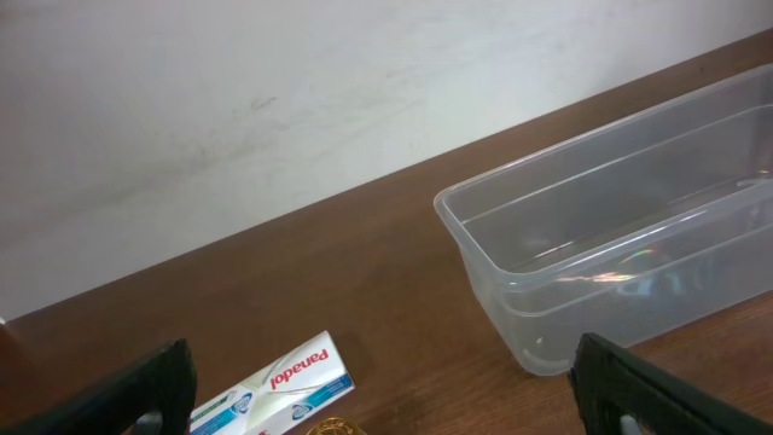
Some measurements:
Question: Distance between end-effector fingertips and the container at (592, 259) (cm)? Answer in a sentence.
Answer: The Euclidean distance from the gripper fingertips to the container at (592, 259) is 15.6 centimeters.

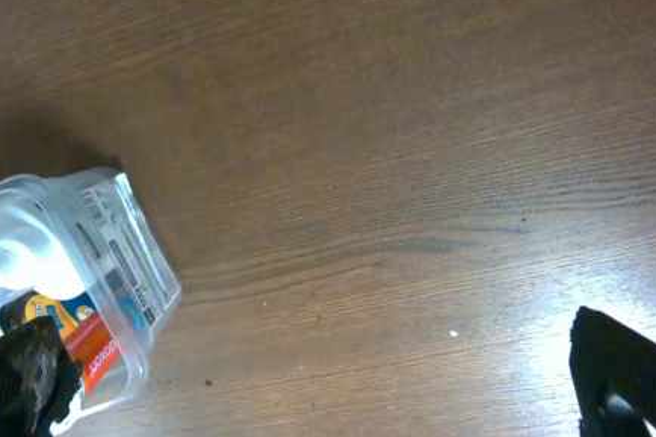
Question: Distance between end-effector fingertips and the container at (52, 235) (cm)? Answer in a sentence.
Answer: The Euclidean distance from the gripper fingertips to the container at (52, 235) is 19.5 centimeters.

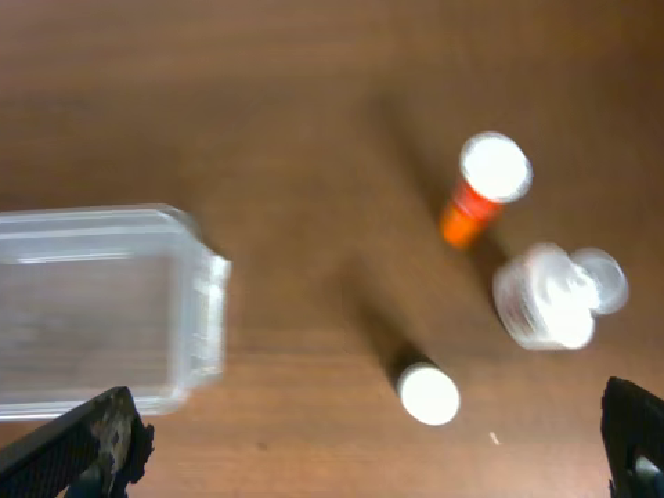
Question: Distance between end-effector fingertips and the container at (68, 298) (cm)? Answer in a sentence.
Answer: The Euclidean distance from the gripper fingertips to the container at (68, 298) is 37.8 centimeters.

